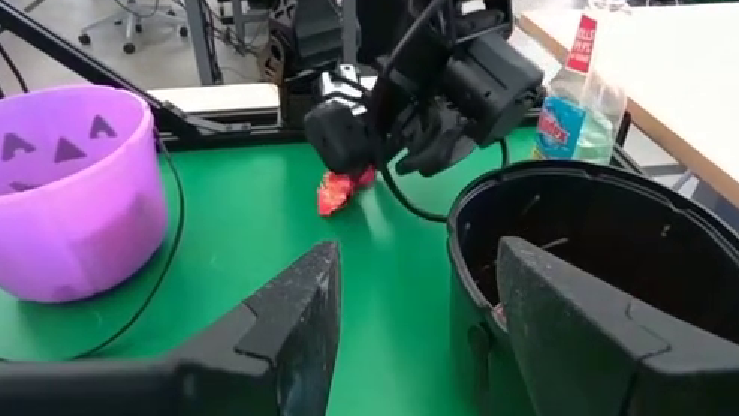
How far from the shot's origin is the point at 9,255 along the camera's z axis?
35.5 cm

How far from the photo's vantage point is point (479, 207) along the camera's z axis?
0.338 metres

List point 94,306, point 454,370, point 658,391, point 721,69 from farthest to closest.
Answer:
1. point 721,69
2. point 94,306
3. point 454,370
4. point 658,391

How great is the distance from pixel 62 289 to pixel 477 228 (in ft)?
1.090

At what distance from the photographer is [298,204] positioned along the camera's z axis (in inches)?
20.82

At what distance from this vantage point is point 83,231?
36.4 centimetres

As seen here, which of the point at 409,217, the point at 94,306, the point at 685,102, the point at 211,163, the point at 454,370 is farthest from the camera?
the point at 685,102

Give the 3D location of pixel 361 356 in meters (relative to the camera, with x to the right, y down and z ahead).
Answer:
(-0.006, 0.115, 0.384)

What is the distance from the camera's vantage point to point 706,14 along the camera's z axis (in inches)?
39.29

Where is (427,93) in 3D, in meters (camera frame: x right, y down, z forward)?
(0.050, -0.100, 0.419)

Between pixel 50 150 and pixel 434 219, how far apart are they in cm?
38.3

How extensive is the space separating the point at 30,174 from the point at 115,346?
0.199 metres

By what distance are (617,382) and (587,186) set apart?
0.319 meters

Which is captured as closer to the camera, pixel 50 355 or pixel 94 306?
pixel 50 355

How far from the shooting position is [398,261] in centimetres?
46.3

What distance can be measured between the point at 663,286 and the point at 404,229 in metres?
0.233

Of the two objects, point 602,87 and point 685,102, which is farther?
point 685,102

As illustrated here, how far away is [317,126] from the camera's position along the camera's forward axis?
43.0 centimetres

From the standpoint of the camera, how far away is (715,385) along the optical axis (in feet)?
0.157

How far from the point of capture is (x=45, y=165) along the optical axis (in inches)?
18.42

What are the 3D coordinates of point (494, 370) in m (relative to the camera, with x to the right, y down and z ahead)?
(0.068, 0.088, 0.268)

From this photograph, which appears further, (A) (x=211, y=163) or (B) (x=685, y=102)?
(B) (x=685, y=102)

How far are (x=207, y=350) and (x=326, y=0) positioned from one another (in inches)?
20.57
